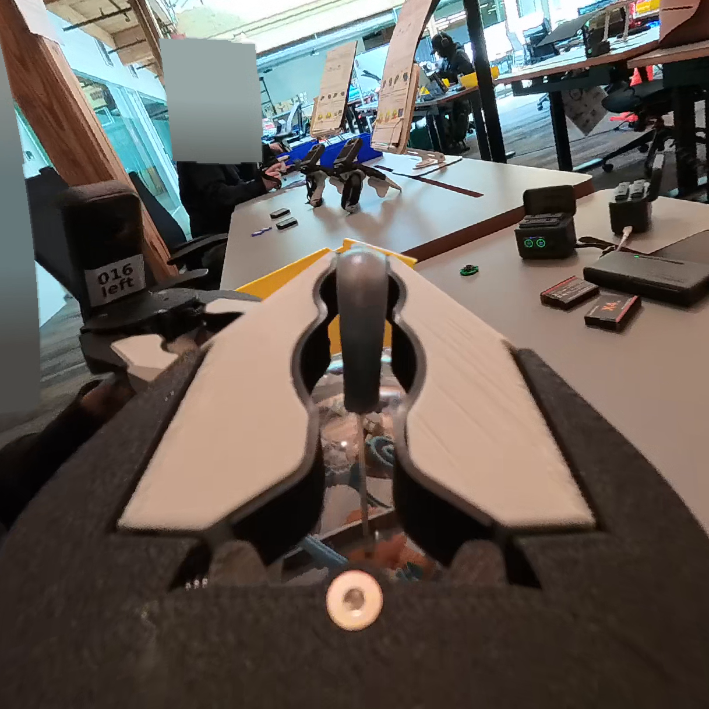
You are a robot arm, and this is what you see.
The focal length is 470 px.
Question: distance from camera to the flat black box at x=651, y=277 (inches)? A rough figure will do. Don't use digits.
Answer: twenty inches

Question: I want to know how far pixel x=95, y=344 is from the camera. (Unit: inches) A rough figure will do. Don't use digits.
Answer: eleven inches

Question: Distance of the ball at x=354, y=441 relative to the flat black box at x=651, y=277 (inches)? A rough figure will do. Don't use digits.
Answer: fifteen inches

Question: quick q: the person at x=221, y=187 farther from cam than the ball at x=354, y=441? Reply YES or NO.
Answer: YES

Question: I need to know: is pixel x=681, y=297 nearer the camera than pixel x=558, y=448 is? Reply YES or NO.
Answer: NO

Question: Tell me the distance between the camera and pixel x=288, y=391. (Unit: inches) A rough figure will do. Don't use digits.
Answer: three inches

Question: What depth would a depth sensor at the camera report for pixel x=547, y=331 (inches)? A rough figure will do. Don't use digits.
Answer: twenty inches

Question: What distance separates pixel x=162, y=376 from the camera (inches)? A rough figure will do. Don't use digits.
Answer: four inches

